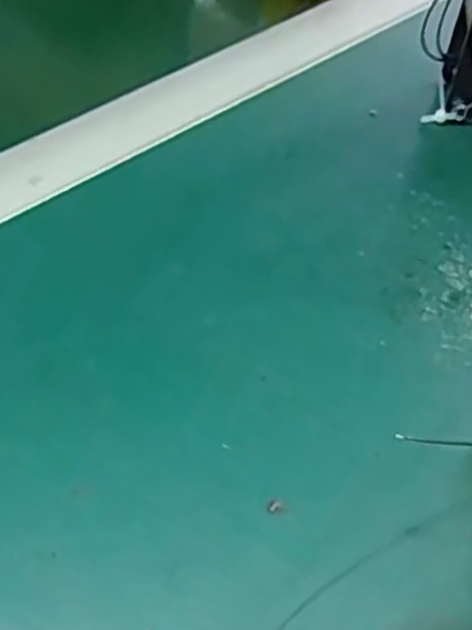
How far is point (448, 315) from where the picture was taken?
0.329m

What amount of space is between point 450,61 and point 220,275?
0.183 meters

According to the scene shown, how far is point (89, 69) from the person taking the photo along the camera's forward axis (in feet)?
3.500

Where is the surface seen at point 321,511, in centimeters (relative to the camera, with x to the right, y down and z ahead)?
(3.0, 6.9, 27.2)

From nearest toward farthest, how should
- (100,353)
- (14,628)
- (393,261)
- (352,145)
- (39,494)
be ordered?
1. (14,628)
2. (39,494)
3. (100,353)
4. (393,261)
5. (352,145)

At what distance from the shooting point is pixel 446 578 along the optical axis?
0.258 m

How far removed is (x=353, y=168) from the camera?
388 mm

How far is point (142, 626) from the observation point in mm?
242

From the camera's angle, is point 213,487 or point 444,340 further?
point 444,340

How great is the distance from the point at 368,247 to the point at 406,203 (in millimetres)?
37

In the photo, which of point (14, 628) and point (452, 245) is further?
point (452, 245)

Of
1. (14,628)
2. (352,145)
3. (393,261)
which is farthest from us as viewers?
(352,145)

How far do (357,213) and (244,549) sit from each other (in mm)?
175

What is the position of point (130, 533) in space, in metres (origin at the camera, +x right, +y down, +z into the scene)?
(-0.036, 0.075, 0.263)

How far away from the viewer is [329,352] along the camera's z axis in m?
0.316

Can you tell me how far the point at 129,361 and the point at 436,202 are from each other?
0.167 metres

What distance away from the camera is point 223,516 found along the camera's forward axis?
0.882ft

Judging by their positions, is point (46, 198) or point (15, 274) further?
point (46, 198)

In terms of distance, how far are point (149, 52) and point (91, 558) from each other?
875 millimetres

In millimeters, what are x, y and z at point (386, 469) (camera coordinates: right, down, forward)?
(55, 56, 283)

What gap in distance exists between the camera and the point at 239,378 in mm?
305

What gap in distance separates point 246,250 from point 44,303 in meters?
0.090

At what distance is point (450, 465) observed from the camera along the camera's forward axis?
11.23 inches
